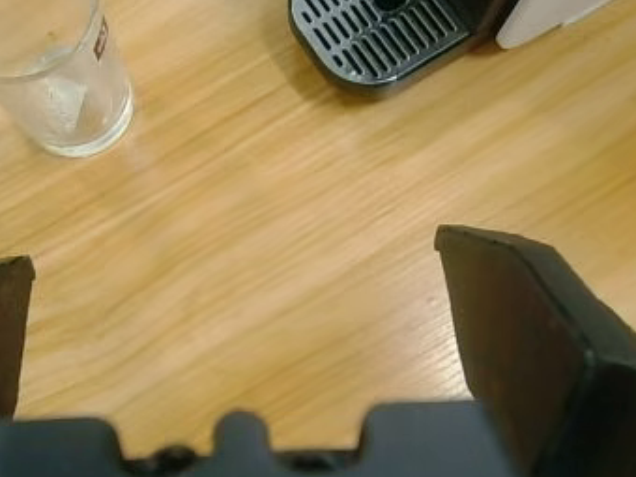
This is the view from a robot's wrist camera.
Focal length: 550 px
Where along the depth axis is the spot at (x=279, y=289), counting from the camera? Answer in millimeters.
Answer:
298
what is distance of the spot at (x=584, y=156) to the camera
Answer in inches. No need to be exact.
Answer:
13
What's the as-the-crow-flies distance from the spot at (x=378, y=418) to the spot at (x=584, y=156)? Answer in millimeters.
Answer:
316
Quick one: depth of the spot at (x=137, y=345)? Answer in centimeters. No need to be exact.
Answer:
28
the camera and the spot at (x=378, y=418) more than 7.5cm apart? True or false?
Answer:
False
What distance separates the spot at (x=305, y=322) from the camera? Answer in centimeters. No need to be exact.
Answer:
29
